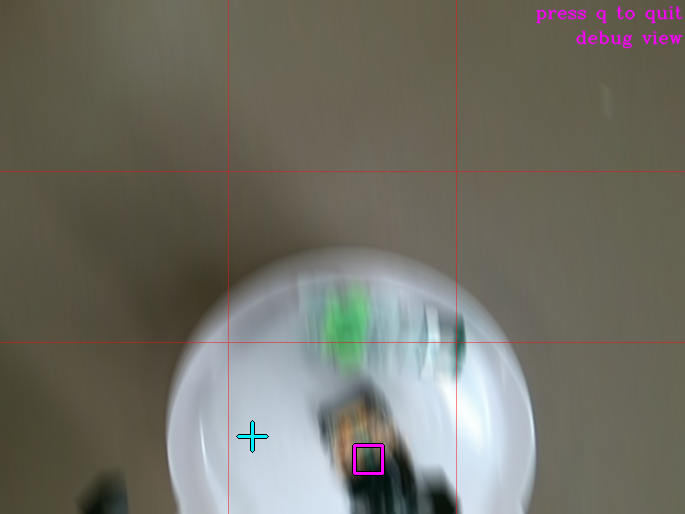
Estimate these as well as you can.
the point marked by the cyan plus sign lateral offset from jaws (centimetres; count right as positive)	-1.7
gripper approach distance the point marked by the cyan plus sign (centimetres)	9.7
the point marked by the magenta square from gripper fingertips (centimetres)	8.5
